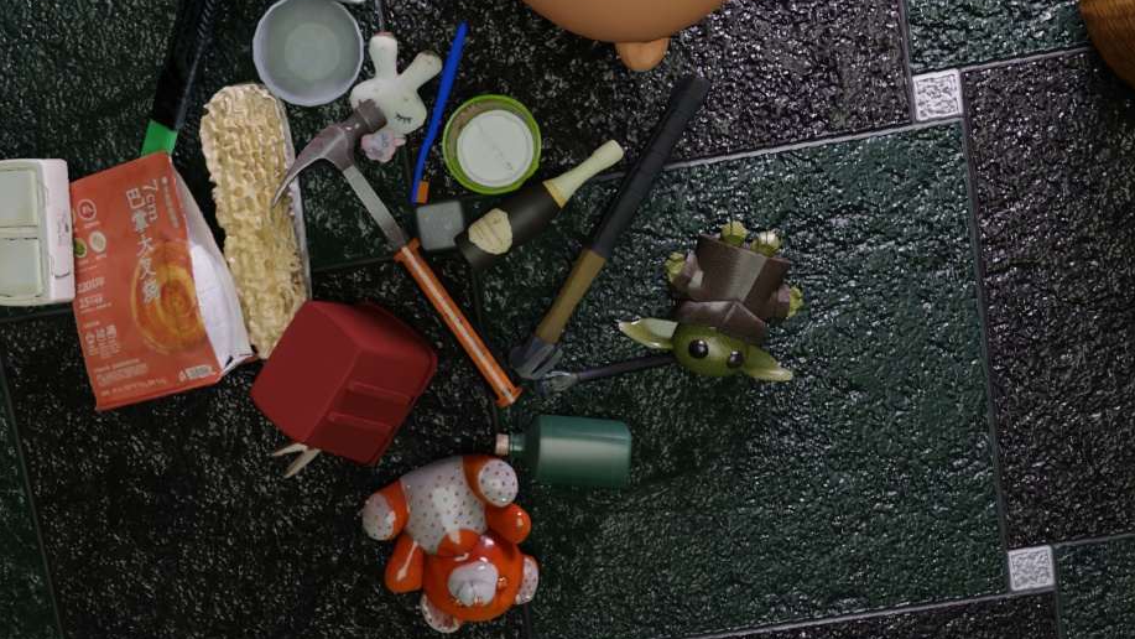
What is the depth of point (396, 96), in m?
1.09
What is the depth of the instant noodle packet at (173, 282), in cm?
109.2
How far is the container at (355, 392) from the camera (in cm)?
112.3
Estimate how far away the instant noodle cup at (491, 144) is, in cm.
107.6
